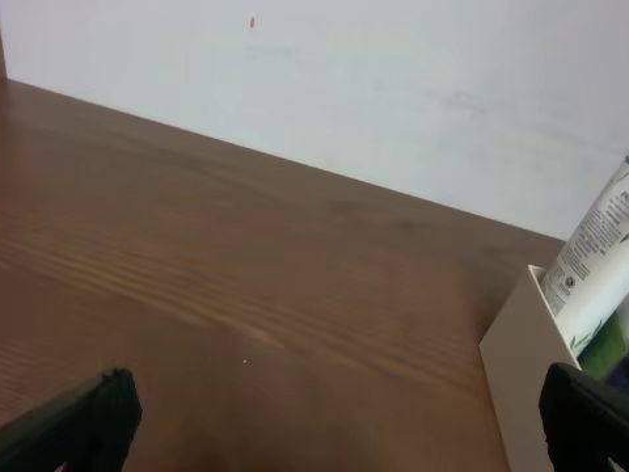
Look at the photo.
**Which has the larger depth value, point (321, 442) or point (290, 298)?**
point (290, 298)

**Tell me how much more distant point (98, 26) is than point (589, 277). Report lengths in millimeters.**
around 296 mm

